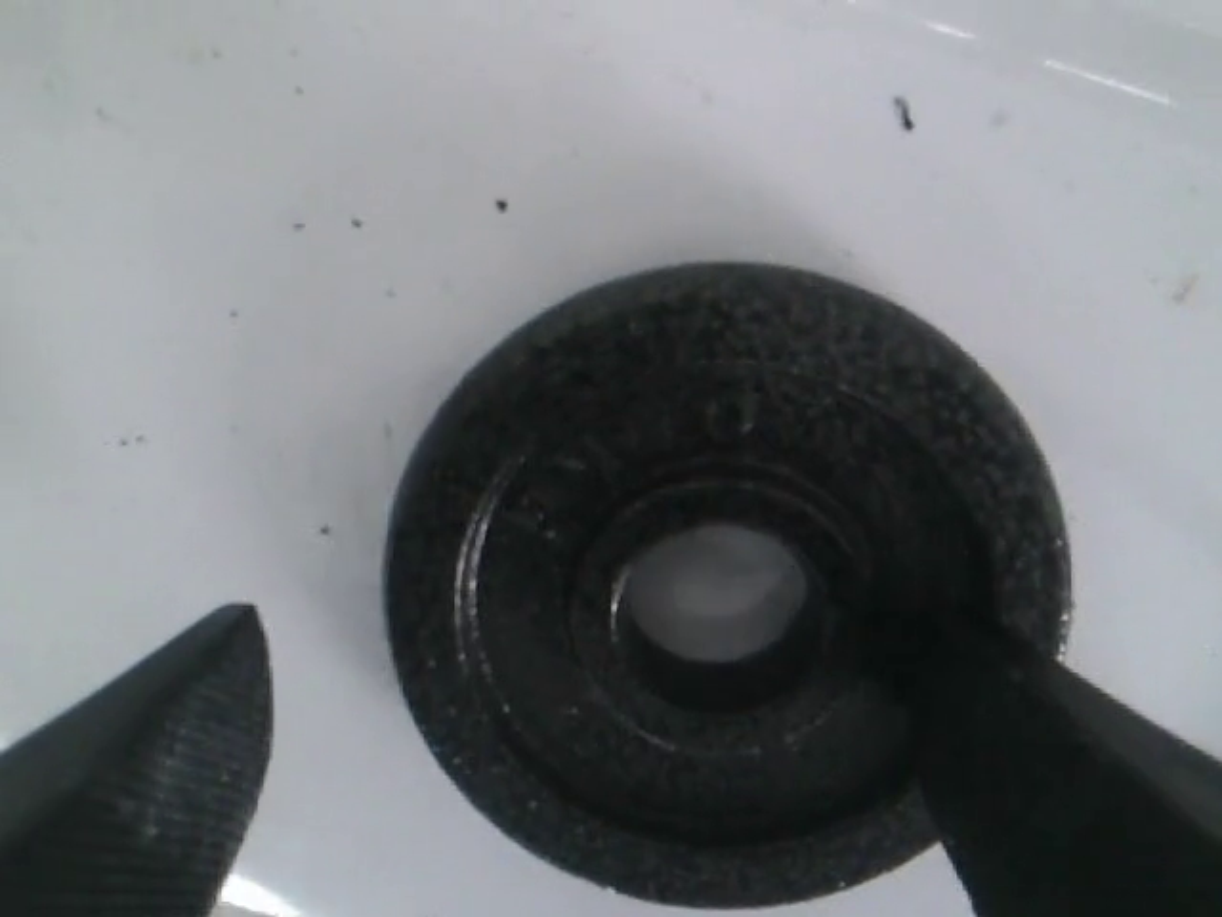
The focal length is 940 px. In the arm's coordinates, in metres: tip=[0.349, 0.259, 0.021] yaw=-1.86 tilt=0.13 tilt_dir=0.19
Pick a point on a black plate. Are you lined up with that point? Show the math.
Black plate: at (518, 575)
Spot straight below the gripper: (605, 652)
Gap right in the picture ≈ -0.011 m
Gap up in the picture ≈ 0.010 m
Picture right, in the arm's axes = (cos(yaw), sin(yaw)) = (cos(-1.86), sin(-1.86)) = (-0.285, -0.958)
Picture up, in the arm's axes = (-sin(yaw), cos(yaw)) = (0.958, -0.285)
Move = gap right * picture right + gap up * picture up = -0.011 * (-0.285, -0.958) + 0.010 * (0.958, -0.285) = (0.013, 0.008) m
Target = tip + move = (0.349, 0.259) + (0.013, 0.008) = (0.362, 0.267) m
Length of the move = sqrt(0.013^2 + 0.008^2) = 0.015 m
Lined up (within 0.02 m)? 0.015 < 0.02, so yes
